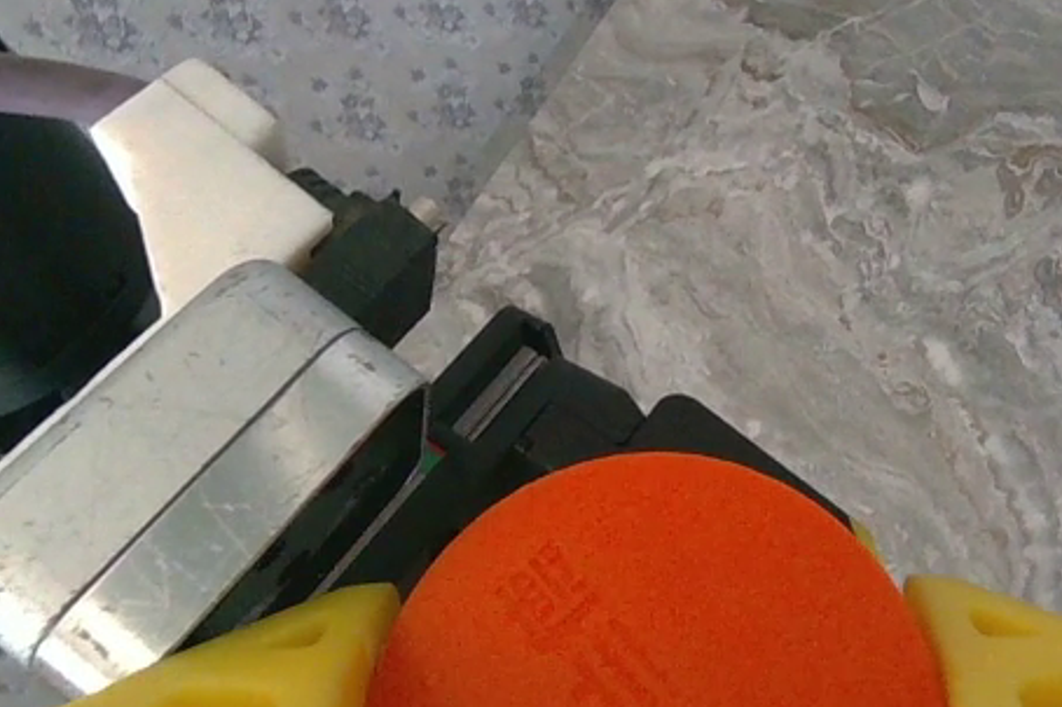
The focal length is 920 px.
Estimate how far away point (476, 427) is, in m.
0.154
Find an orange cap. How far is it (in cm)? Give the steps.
Pixel: (656, 656)
Edge pixels: (384, 654), (932, 654)
Apparent size = 932 - 384 = 548 px
Actual size ~ 4.6 cm
Depth = focal length * actual size / apparent size = 920 * 4.6 / 548 = 7.7 cm
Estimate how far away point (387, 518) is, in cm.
14.3
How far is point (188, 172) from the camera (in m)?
0.105
